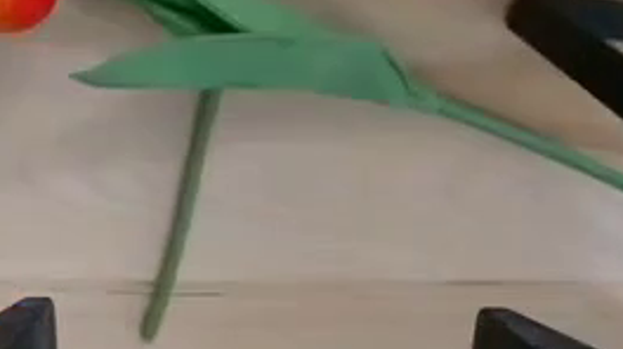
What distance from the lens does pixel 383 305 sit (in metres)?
0.26

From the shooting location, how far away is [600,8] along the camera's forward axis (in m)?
0.22

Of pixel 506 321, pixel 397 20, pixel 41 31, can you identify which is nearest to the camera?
pixel 506 321

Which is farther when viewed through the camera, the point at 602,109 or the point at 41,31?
the point at 602,109

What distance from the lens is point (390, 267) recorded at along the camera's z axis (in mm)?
250

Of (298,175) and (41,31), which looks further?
(298,175)

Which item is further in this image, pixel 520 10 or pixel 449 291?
pixel 449 291

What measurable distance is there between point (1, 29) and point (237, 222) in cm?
10.4

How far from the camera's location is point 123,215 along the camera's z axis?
0.675ft

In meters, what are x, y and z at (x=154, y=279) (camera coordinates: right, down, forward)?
(-0.047, 0.031, 0.222)

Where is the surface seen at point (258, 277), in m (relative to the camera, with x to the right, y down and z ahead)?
(-0.017, 0.032, 0.234)

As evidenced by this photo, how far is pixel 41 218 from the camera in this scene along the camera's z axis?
19.7 cm

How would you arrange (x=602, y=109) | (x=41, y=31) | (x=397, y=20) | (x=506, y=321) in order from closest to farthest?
(x=506, y=321)
(x=41, y=31)
(x=397, y=20)
(x=602, y=109)

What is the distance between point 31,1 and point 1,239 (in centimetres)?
9.1

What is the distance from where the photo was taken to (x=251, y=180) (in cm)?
21.3

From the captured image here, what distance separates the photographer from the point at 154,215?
0.21 m

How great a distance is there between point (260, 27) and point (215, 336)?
4.46 inches

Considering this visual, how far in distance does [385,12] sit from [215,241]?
3.11 inches

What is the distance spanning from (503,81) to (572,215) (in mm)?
65

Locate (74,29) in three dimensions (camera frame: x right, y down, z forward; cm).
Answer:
(-5.5, -3.4, 17.2)

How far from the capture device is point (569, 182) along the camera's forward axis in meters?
0.25

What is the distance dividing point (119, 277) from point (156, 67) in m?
0.09

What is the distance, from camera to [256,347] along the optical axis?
0.828 feet
